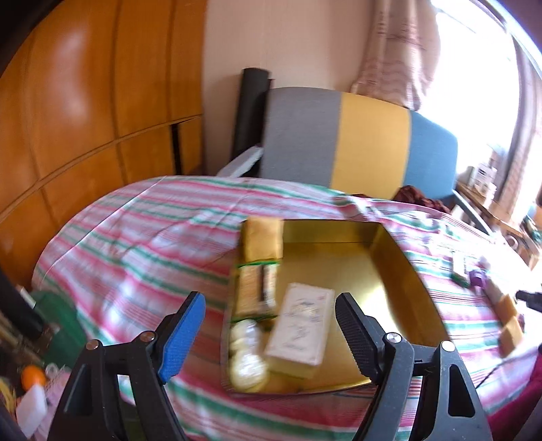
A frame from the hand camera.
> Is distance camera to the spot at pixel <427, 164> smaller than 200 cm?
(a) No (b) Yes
b
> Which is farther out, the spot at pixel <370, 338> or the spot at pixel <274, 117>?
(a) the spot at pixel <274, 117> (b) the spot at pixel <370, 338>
a
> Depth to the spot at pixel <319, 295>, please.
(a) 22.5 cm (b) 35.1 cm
a
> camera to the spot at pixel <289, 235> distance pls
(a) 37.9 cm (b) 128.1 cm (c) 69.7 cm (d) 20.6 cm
a
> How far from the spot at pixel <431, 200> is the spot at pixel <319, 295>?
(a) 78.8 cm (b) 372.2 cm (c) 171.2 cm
a
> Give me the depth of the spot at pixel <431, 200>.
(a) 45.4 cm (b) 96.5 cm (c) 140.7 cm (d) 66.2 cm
d
